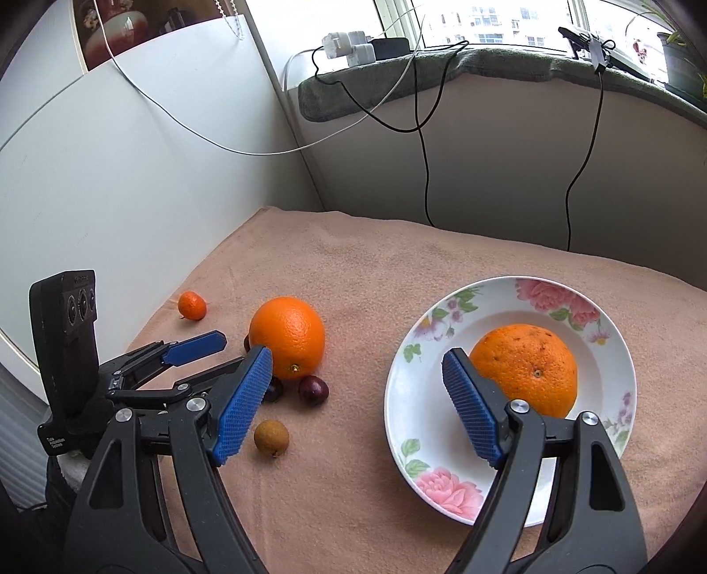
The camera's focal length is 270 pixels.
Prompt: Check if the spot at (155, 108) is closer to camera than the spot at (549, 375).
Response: no

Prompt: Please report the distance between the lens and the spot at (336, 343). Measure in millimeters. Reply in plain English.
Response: Judging by eye, the spot at (336, 343) is 235 mm from the camera.

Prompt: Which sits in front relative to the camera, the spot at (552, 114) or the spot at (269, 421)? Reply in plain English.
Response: Of the spot at (552, 114) and the spot at (269, 421), the camera is closer to the spot at (269, 421).

